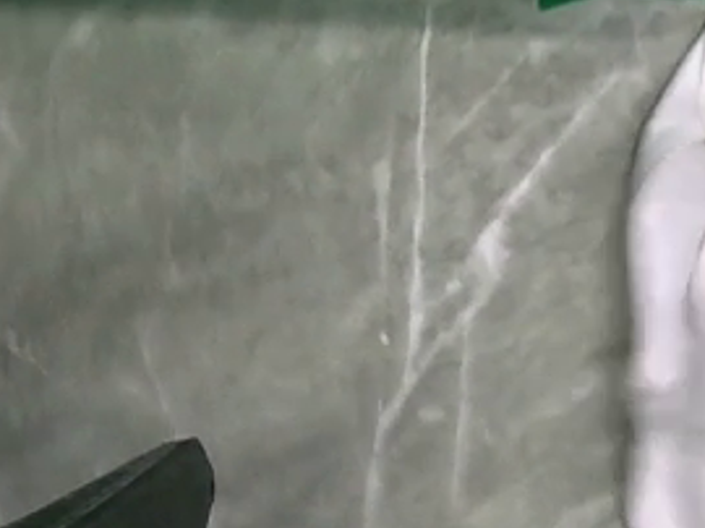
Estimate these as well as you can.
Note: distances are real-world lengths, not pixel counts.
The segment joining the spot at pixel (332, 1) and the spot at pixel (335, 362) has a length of 101 millimeters.
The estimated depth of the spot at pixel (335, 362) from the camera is 295 millimeters.
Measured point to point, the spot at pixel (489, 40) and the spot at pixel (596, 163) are 57 millimeters apart.
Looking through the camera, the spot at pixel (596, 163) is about 343 millimeters away.
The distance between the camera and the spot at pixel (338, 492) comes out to 295 millimeters.
